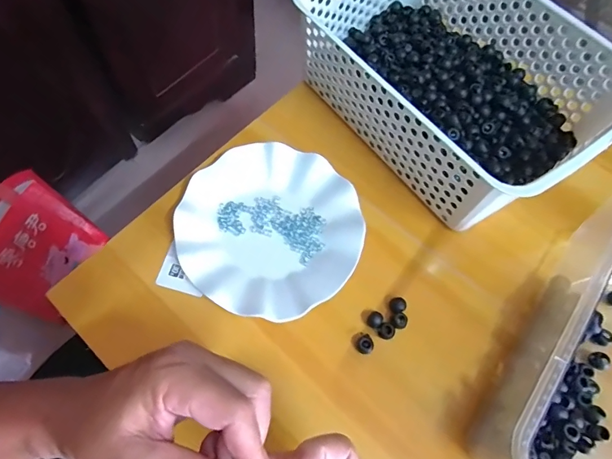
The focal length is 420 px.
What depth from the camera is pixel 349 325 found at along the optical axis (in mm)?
407

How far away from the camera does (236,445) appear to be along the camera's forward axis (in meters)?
0.214

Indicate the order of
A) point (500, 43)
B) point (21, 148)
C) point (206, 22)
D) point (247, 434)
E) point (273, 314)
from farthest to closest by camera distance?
1. point (206, 22)
2. point (21, 148)
3. point (500, 43)
4. point (273, 314)
5. point (247, 434)

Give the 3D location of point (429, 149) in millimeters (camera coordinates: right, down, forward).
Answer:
(111, -72, 391)

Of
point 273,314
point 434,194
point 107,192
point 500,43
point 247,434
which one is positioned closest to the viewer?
point 247,434

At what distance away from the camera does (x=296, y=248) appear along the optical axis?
0.426m

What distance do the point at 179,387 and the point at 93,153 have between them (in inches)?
33.19

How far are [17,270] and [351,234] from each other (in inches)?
24.94

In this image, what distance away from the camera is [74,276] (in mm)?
396

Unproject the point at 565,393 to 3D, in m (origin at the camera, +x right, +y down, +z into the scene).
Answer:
(0.217, 0.138, 0.373)

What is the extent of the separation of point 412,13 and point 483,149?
217 millimetres

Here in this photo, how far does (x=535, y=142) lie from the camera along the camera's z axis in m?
0.449

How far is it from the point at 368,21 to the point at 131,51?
50.8 centimetres

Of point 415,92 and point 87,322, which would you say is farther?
point 415,92

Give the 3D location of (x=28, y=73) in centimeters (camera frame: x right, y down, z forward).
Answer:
(-48.8, -27.5, 69.5)

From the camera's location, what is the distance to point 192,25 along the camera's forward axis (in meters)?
0.853

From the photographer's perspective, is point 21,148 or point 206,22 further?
point 206,22

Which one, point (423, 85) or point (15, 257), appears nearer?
point (423, 85)

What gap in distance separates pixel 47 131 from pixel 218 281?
0.644 metres

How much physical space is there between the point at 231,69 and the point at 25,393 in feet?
3.072

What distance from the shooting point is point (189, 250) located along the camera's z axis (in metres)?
0.403

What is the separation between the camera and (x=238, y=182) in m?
0.443

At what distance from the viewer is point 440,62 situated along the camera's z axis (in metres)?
0.476
